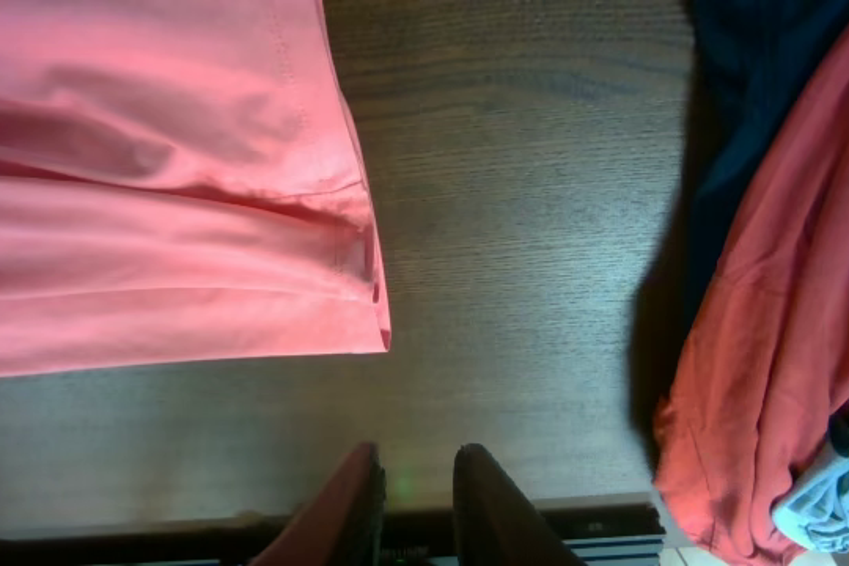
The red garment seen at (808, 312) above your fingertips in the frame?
Yes.
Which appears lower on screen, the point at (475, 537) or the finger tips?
In the frame, the point at (475, 537) appears lower than the finger tips.
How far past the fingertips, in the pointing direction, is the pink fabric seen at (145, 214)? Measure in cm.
About 17.1 centimeters, forward only.
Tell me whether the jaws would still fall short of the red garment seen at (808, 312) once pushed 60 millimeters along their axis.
yes
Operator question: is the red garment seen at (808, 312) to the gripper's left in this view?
no
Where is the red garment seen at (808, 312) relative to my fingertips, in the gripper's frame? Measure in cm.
It's 17.6 centimeters right, 3.6 centimeters down and 13.0 centimeters forward in the gripper's frame.
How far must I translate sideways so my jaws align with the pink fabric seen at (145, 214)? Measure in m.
From here, 0.135 meters left.
